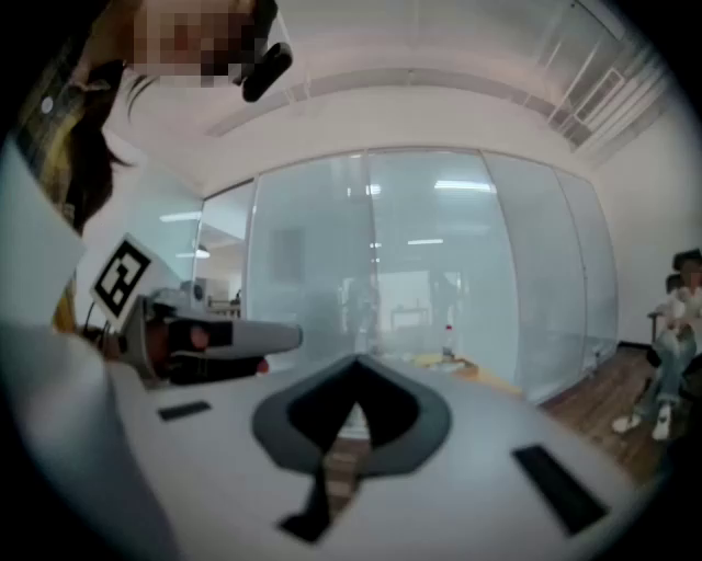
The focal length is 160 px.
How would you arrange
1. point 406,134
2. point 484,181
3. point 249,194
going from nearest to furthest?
point 484,181 < point 406,134 < point 249,194

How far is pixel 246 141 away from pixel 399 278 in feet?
7.81

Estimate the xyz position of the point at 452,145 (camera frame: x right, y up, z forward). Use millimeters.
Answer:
(866, 1156, 1081)

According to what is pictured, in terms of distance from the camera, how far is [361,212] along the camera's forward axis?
117.6 centimetres

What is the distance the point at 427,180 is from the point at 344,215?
708mm

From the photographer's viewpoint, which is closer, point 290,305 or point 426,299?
point 426,299

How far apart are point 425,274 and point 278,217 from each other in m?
1.23

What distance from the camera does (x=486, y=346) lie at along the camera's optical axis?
912mm

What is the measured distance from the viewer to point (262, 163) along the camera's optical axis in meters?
1.37

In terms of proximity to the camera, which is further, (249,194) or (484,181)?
(249,194)

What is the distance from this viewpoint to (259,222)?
4.267 feet

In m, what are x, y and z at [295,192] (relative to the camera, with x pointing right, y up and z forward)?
(-0.488, 0.730, 1.281)

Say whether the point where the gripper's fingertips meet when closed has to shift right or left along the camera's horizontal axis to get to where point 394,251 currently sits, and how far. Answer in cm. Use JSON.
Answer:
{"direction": "right", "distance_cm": 29.1}

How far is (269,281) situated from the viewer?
1.23 m

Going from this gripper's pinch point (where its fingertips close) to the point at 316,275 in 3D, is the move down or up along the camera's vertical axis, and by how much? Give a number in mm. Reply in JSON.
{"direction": "up", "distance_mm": 68}

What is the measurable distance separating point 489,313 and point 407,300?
0.60 m

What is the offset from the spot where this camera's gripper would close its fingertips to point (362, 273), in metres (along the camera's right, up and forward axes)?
(0.073, 0.083, 1.018)

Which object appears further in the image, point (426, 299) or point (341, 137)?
point (341, 137)

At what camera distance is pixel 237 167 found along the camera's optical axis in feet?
4.73

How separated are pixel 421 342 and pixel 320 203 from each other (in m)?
1.26

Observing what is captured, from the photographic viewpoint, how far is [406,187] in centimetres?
114.5

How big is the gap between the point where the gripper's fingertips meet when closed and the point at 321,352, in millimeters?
1127

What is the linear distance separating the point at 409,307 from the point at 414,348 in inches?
11.13

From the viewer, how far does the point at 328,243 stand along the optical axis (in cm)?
118.6

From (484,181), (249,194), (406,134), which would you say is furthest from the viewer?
(249,194)

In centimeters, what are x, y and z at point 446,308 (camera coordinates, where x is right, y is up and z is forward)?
(62.3, -20.4, 100.3)

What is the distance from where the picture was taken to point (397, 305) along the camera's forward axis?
1.06 meters
